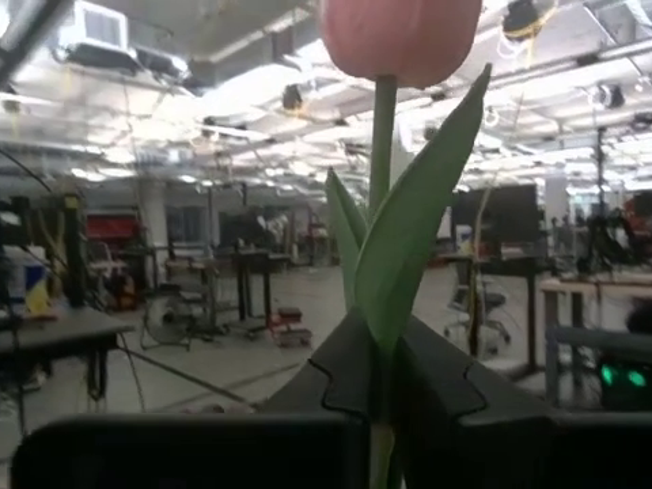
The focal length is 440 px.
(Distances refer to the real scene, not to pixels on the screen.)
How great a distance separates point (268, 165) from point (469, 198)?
2752mm

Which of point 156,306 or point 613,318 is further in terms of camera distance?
point 156,306

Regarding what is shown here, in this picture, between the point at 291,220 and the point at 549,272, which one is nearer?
the point at 549,272

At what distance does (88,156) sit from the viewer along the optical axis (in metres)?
4.72

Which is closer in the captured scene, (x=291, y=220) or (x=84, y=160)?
(x=84, y=160)

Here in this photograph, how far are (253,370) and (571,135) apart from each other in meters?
3.73

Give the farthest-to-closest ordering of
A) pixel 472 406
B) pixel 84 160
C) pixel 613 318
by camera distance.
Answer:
pixel 84 160 > pixel 613 318 > pixel 472 406

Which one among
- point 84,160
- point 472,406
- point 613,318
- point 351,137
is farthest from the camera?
point 351,137

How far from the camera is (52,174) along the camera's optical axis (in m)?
4.59

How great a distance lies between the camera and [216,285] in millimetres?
5196

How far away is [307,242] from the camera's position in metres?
5.50

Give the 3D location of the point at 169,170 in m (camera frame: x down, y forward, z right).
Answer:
(-0.839, 5.031, -1.775)

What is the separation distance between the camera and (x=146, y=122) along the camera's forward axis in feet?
16.13

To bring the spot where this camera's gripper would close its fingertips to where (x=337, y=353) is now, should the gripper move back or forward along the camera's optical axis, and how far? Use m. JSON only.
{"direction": "back", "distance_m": 0.032}

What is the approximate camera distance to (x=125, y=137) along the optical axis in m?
4.87

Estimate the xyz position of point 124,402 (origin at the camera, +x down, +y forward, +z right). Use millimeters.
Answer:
(1136, 3171, -1446)

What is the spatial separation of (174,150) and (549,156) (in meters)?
3.99

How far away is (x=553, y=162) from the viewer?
4238 millimetres

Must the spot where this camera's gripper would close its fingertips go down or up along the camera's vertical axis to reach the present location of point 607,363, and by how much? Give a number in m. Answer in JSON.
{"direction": "down", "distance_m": 0.650}

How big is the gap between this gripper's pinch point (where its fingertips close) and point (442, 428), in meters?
0.05

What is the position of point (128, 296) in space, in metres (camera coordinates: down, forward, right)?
(0.588, 4.982, -2.218)

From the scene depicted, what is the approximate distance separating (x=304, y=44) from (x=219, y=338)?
121.36 inches

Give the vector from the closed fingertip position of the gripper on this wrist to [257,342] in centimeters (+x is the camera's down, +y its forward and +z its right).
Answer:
(99.6, 445.0, -71.6)

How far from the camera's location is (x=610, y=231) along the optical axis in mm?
3026

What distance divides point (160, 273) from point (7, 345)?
4.22 meters

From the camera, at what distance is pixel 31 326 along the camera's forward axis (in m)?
1.20

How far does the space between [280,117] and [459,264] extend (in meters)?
2.94
